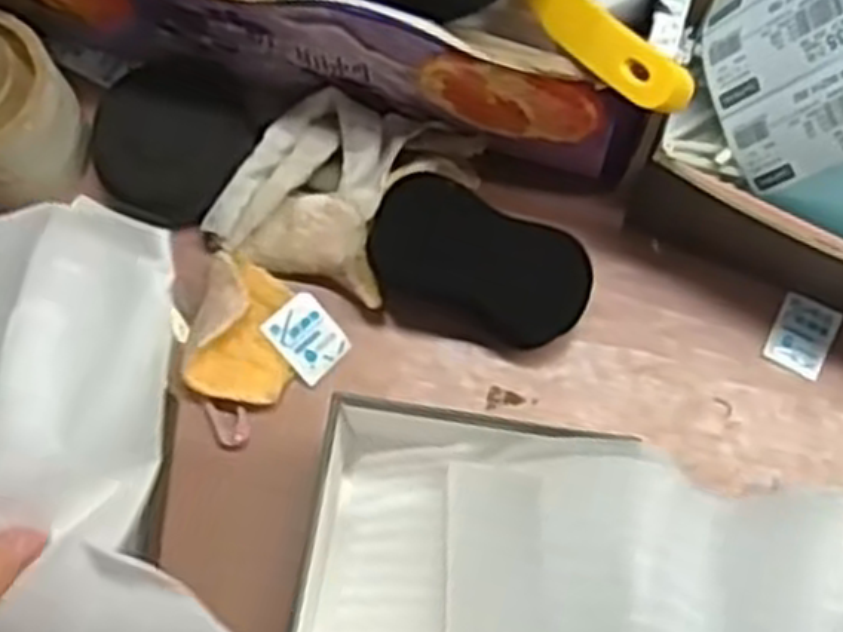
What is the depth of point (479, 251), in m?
0.622
